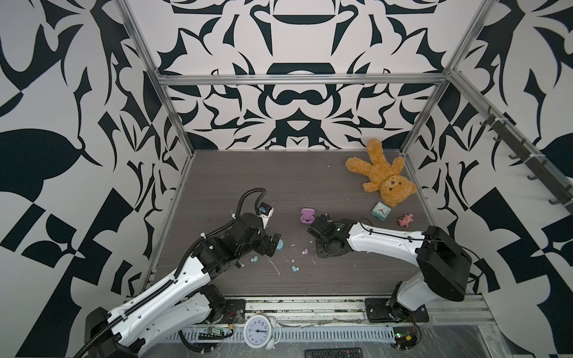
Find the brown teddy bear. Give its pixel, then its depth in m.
(395, 188), 0.981 m
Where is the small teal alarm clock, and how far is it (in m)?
(380, 210), 0.991 m
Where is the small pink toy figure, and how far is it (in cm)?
(404, 220), 94.6 cm
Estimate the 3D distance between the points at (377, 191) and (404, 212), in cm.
14.2
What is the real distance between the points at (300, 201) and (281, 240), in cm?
22.2
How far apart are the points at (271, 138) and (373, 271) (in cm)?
79.7
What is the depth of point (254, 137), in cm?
121.8
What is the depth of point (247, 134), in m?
1.204
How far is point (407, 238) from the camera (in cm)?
50.0
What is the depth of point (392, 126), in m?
1.175
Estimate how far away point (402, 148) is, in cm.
128.2
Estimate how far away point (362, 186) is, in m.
1.068
